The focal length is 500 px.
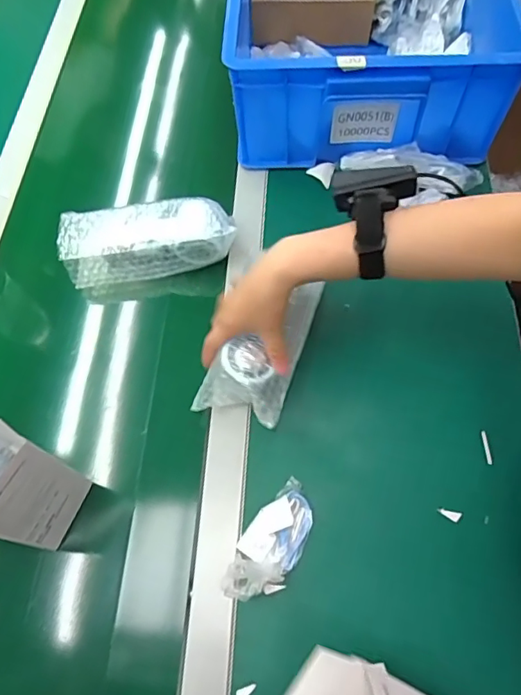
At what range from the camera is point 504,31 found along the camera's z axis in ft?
2.073

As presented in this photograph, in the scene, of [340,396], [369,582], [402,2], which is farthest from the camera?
[402,2]

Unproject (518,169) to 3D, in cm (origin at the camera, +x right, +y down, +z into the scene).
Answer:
(70.6, -48.9, 135.9)

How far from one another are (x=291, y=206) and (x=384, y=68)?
0.677 ft

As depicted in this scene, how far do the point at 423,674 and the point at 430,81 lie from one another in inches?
23.52

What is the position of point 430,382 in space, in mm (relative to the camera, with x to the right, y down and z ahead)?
(186, 38, 552)

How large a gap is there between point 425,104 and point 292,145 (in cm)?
17.1

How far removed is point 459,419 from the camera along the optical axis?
0.540 metres

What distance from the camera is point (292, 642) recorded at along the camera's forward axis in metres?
0.470

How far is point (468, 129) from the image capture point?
0.626 metres

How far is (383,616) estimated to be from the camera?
495mm

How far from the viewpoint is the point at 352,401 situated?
0.558 metres

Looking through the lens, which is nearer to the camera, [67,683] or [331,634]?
[331,634]

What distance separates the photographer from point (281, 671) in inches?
17.85

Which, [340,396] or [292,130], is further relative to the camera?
[292,130]

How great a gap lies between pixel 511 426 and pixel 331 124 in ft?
1.353

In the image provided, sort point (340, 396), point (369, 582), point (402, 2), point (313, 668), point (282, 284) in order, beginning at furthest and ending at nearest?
point (402, 2) > point (340, 396) > point (369, 582) > point (282, 284) > point (313, 668)

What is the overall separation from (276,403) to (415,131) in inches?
15.44

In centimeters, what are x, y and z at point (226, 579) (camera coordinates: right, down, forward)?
(-2.9, 20.0, 44.4)

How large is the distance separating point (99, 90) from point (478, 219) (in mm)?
1328

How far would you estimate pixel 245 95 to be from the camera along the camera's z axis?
23.04 inches

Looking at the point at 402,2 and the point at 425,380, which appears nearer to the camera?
the point at 425,380

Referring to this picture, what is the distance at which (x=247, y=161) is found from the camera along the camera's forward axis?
683mm
